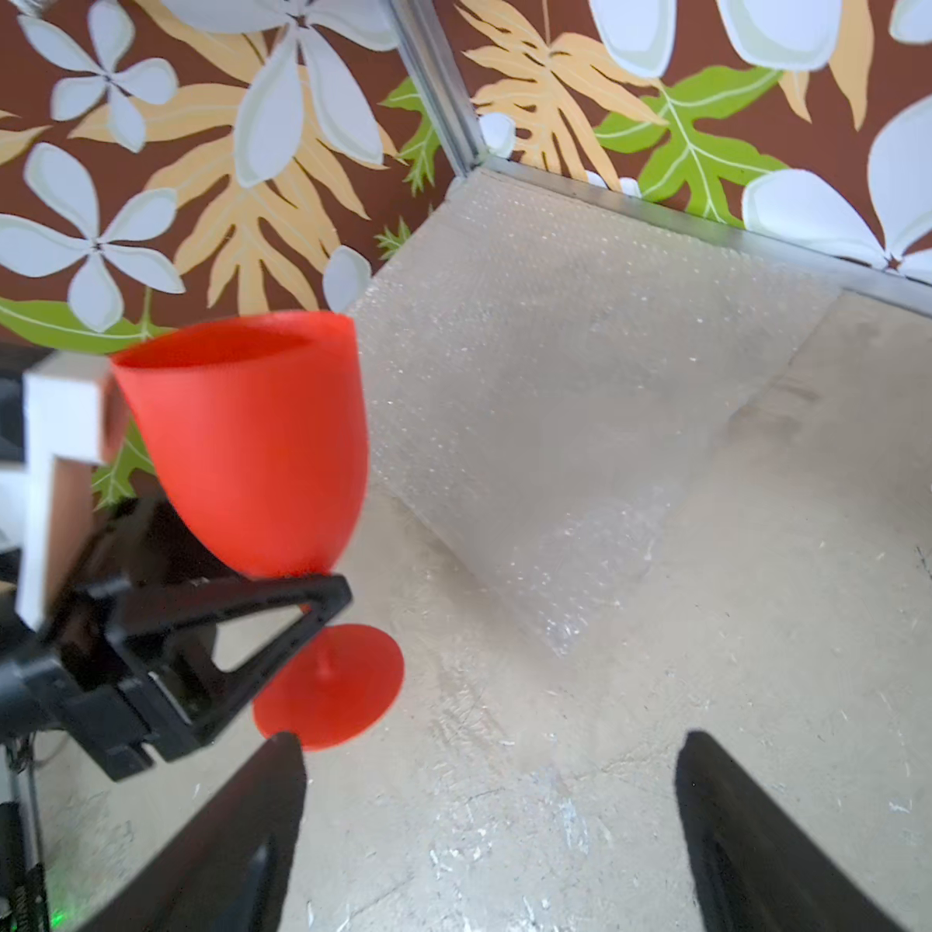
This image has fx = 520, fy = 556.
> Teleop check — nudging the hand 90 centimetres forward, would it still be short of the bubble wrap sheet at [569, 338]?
no
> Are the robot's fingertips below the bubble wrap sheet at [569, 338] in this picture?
yes
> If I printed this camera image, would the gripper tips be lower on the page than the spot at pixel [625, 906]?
no
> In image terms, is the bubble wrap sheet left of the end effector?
no
